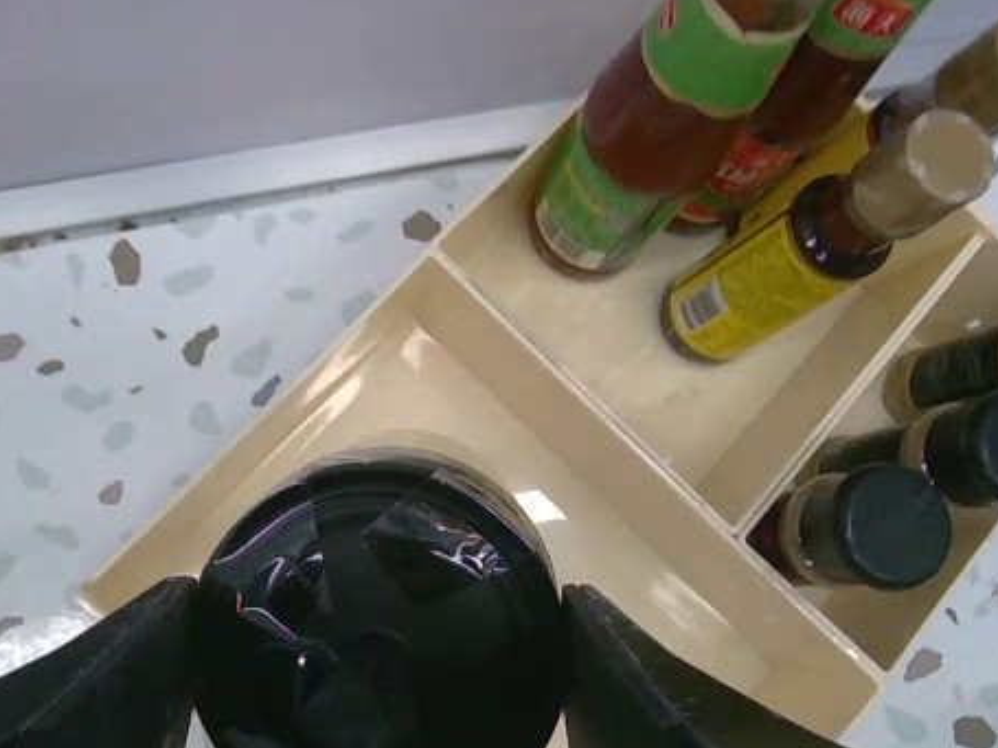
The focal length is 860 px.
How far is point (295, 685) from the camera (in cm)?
12.9
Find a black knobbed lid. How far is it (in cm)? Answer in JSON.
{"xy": [380, 630], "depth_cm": 12.5}
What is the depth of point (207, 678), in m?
0.136
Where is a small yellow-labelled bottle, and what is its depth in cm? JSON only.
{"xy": [830, 242], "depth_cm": 27.5}
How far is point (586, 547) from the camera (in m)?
0.363
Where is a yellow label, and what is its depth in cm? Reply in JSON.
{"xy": [760, 286], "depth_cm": 30.7}
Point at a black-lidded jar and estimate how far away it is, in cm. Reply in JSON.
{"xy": [874, 527], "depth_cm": 26.7}
